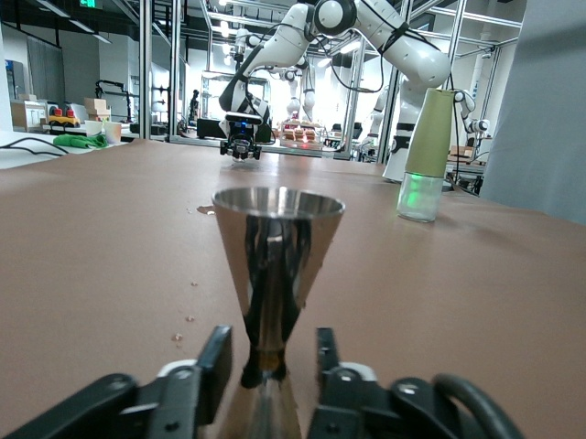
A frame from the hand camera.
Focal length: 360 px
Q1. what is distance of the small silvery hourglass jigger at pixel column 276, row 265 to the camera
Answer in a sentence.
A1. The depth of the small silvery hourglass jigger at pixel column 276, row 265 is 11.3 centimetres.

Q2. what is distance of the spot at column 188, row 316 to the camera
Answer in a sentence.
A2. The depth of the spot at column 188, row 316 is 26.3 centimetres.

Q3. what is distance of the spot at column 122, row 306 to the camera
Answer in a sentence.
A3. The depth of the spot at column 122, row 306 is 26.7 centimetres.

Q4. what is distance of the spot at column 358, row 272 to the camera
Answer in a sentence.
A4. The depth of the spot at column 358, row 272 is 38.5 centimetres.

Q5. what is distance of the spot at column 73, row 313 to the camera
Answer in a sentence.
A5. The depth of the spot at column 73, row 313 is 25.1 centimetres.

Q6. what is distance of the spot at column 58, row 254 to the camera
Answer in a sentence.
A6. The depth of the spot at column 58, row 254 is 34.3 centimetres.

